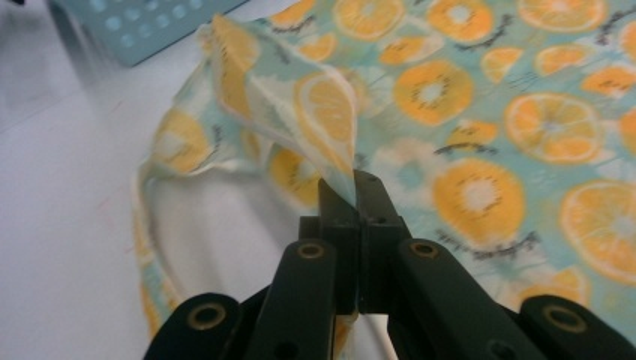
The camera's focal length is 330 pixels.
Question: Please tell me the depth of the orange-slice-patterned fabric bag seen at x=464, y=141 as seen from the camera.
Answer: 7.4 inches.

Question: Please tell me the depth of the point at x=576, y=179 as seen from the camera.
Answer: 6.7 inches.

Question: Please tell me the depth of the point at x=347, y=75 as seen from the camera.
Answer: 8.8 inches.

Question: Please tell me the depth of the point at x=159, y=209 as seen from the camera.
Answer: 7.9 inches.

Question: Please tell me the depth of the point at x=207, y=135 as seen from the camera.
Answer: 8.1 inches.

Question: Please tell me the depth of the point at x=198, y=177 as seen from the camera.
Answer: 8.1 inches.

